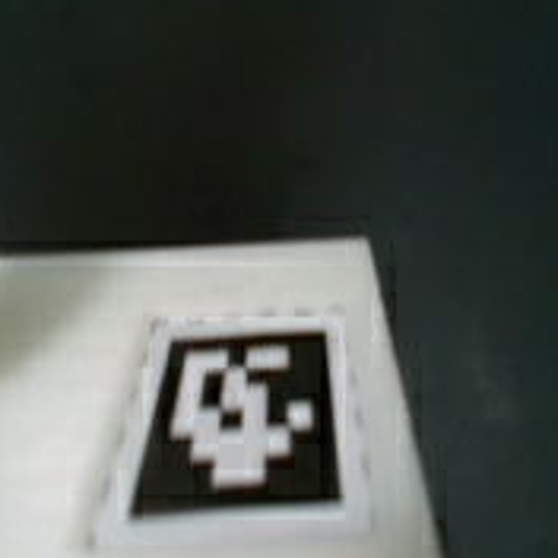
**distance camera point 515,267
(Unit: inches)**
About 5.3 inches.

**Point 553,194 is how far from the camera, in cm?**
It's about 13.1 centimeters away.

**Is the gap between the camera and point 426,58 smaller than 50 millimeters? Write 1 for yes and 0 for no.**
0

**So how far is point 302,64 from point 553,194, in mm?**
~70 millimeters

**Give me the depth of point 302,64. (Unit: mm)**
It's roughly 123 millimeters from the lens.

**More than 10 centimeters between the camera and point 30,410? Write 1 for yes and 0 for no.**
0

